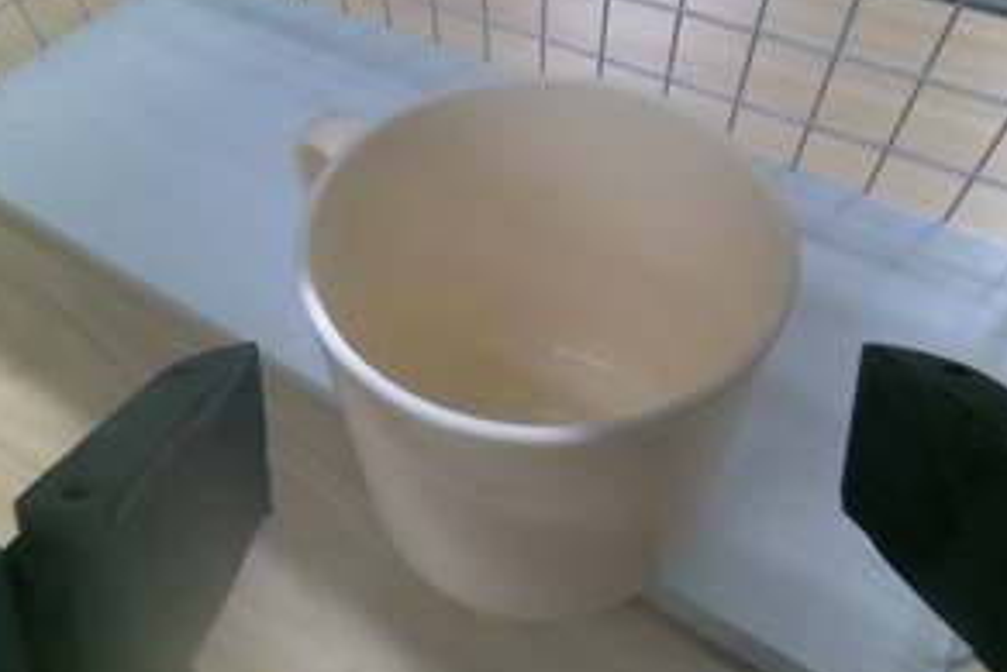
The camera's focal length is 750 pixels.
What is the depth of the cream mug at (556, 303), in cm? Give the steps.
Real span ≈ 11.3 cm
Endpoints: (508, 79), (621, 601)
Span in pixels = √((621 − 508)² + (601 − 79)²) = 534 px
Distance = focal length × real span ÷ span in pixels = 750 × 11.3 ÷ 534 = 15.9 cm
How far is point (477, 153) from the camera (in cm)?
16.1
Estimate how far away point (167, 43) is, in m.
0.325
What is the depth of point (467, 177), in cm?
16.4
